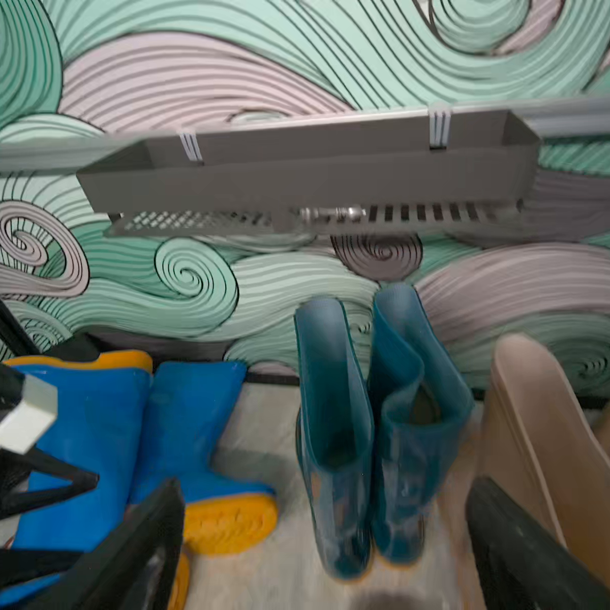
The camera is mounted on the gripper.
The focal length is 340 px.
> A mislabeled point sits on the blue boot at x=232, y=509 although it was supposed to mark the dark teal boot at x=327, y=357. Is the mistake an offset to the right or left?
left
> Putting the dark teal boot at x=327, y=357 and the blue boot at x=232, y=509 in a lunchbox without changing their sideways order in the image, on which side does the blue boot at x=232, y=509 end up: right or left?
left
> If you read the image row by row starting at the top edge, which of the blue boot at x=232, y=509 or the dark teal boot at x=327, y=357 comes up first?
the dark teal boot
